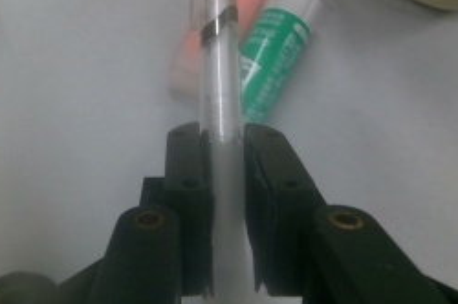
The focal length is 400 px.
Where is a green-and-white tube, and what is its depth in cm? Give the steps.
Location: (277, 41)
Endpoints: (247, 39), (294, 64)
Apparent size = sqrt((294 - 247)**2 + (64 - 39)**2) = 53 px
Actual size ~ 2.2 cm
Distance from the camera = focal length * actual size / apparent size = 400 * 2.2 / 53 = 16.6 cm
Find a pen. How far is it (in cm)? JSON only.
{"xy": [217, 59], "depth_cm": 8.9}
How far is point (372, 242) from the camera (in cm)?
6.2
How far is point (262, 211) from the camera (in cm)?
7.8
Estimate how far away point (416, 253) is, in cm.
15.6
